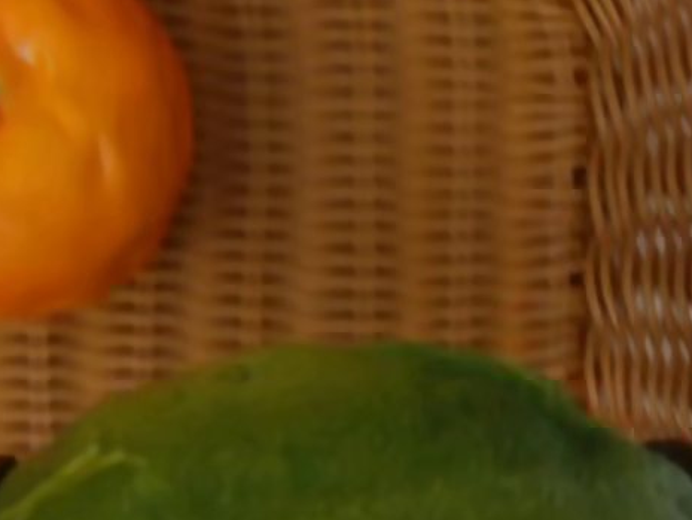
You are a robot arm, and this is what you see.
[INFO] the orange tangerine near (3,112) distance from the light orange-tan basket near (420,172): 10.9 centimetres
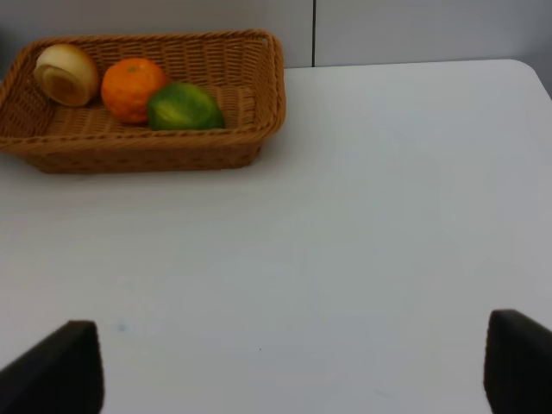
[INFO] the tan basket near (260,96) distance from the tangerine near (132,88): 14.0 centimetres
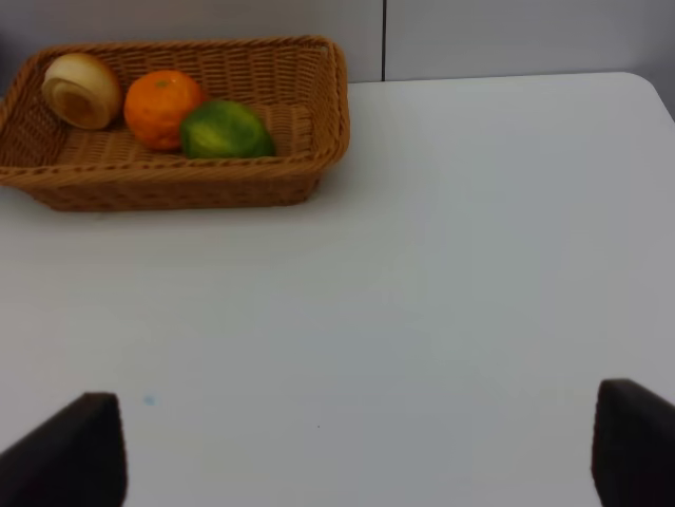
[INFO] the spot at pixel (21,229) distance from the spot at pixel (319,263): 25.5 centimetres
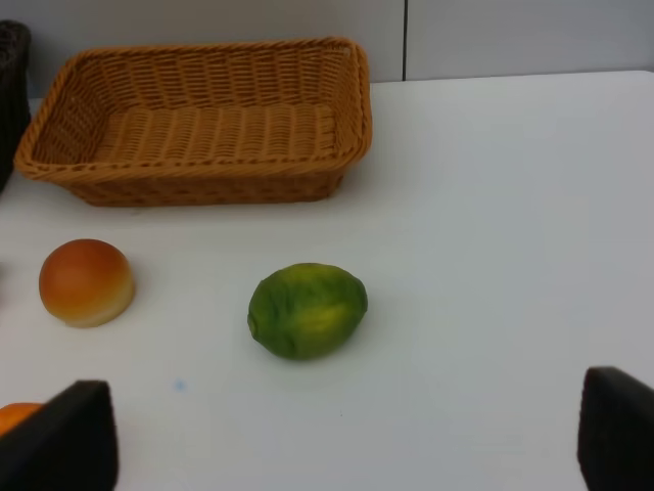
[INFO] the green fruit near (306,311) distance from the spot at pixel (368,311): 7.8 centimetres
